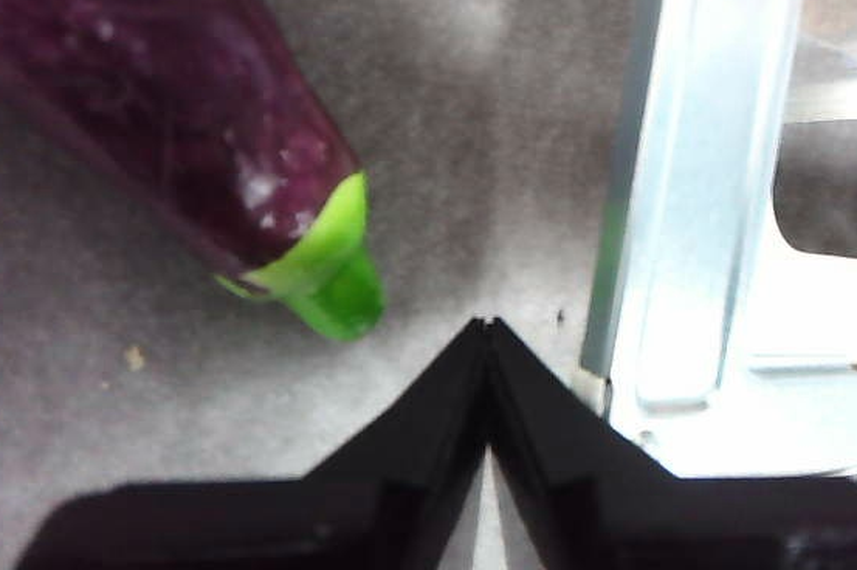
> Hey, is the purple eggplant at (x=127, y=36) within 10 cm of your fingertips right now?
Yes.
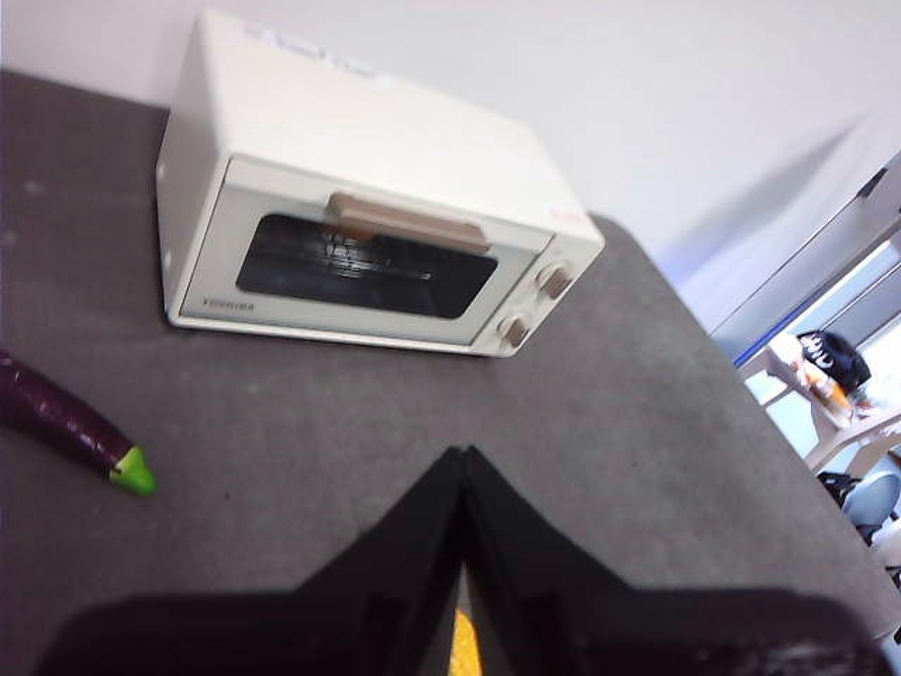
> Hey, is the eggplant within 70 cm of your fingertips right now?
Yes.
